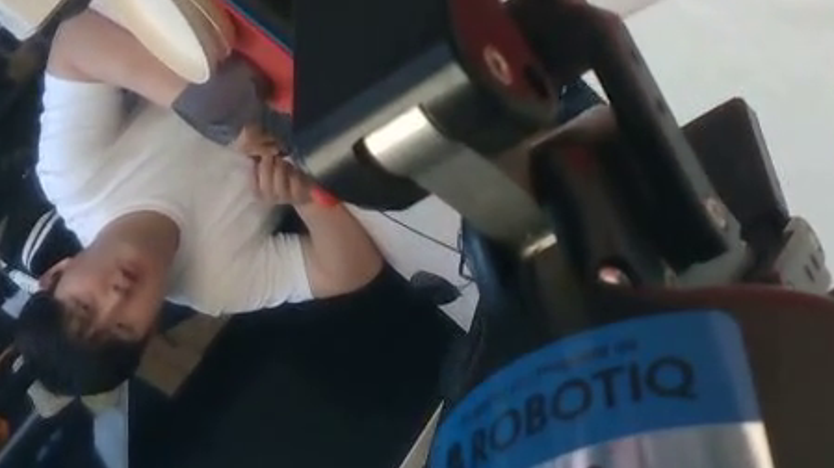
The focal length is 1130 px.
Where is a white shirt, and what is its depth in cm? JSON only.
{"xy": [110, 162], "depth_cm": 186.1}
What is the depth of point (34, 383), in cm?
318.2
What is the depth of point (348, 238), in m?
1.84
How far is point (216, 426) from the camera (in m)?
3.23
